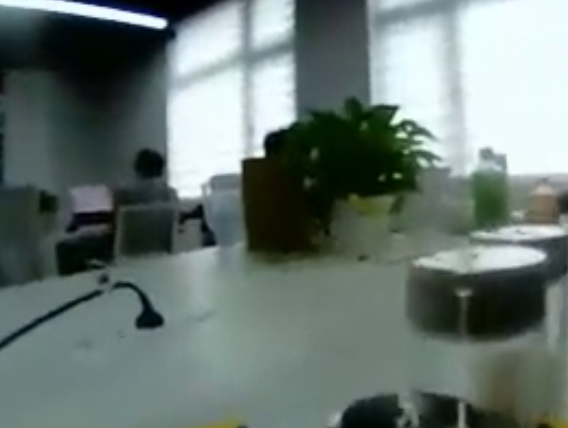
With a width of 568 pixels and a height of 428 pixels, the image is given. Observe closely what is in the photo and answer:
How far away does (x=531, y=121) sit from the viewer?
7.308 ft

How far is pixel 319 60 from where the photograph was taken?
3.164 m

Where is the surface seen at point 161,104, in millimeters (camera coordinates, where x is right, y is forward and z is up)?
(-1321, 4595, 1123)

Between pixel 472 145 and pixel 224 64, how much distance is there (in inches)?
93.60

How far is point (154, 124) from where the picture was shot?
469.0 centimetres

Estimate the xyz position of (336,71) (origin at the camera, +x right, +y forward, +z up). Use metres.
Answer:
(0.336, 3.066, 0.989)

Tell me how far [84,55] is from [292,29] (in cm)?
310.9

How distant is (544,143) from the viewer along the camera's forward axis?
2188mm

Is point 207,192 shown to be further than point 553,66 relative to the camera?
No

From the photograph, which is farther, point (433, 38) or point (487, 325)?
point (433, 38)

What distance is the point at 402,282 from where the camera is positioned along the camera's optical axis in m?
0.702

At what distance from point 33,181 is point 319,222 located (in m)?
4.524

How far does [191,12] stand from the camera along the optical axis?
4.231 meters

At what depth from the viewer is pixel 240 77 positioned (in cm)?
380.3

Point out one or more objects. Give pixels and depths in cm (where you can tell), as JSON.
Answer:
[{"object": "white table", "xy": [253, 343], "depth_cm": 47.0}, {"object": "black cable", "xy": [148, 317]}, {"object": "bottles", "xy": [547, 299]}, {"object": "taller clear bottle", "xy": [483, 343]}]

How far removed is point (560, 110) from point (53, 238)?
3193 mm

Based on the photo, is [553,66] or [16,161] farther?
[16,161]

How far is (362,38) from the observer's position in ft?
9.535
